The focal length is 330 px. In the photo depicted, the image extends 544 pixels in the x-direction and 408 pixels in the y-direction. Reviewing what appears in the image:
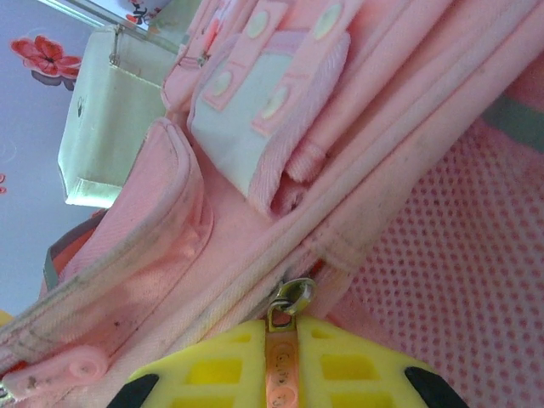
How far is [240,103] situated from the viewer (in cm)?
14.6

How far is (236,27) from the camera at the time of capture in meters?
0.201

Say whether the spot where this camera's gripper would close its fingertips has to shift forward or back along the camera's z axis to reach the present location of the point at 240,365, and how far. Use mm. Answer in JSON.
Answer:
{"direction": "back", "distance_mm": 26}

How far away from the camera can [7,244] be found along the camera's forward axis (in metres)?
0.630

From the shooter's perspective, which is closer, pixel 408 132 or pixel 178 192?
pixel 408 132

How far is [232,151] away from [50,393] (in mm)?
104

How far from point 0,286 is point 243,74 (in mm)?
734

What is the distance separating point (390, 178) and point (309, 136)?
0.028 metres

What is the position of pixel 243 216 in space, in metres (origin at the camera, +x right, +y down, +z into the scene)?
(-0.011, 0.004, 0.116)

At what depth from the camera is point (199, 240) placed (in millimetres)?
120

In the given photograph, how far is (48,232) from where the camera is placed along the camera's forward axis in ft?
2.188

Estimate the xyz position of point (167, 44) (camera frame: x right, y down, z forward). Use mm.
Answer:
(-155, -233, 478)

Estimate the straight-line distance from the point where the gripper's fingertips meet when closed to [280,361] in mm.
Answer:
10

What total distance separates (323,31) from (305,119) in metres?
0.039

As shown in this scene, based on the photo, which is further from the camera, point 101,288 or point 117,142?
point 117,142

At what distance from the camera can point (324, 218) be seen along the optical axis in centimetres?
9.2

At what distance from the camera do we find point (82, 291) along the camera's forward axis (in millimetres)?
102

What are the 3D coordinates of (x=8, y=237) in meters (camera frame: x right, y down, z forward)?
(-0.511, 0.063, 0.630)

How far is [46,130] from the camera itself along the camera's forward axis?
2.126 ft

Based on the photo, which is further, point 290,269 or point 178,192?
point 178,192

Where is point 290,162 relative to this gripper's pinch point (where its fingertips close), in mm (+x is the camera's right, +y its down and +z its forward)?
(3, -49, 10)

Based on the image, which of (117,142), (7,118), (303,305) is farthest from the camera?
(7,118)

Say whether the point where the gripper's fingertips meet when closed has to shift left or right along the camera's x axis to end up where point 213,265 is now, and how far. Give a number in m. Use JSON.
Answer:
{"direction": "left", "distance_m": 0.022}

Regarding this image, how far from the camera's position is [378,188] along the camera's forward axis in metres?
0.092

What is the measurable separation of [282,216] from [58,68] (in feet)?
2.461

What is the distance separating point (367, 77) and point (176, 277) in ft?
0.299

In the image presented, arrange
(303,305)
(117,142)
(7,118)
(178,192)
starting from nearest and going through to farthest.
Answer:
1. (303,305)
2. (178,192)
3. (117,142)
4. (7,118)
